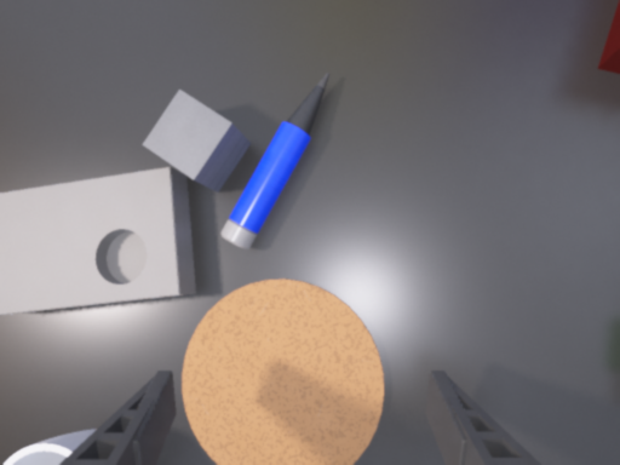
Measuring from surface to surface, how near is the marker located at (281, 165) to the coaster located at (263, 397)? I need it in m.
0.016 metres
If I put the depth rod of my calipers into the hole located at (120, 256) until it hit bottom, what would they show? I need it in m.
0.009 metres
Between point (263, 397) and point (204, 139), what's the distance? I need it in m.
0.117 metres
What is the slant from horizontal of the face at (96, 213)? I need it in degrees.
0°
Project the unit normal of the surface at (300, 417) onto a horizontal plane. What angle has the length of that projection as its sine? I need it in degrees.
0°
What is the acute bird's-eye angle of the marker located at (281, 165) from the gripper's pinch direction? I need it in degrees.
61°
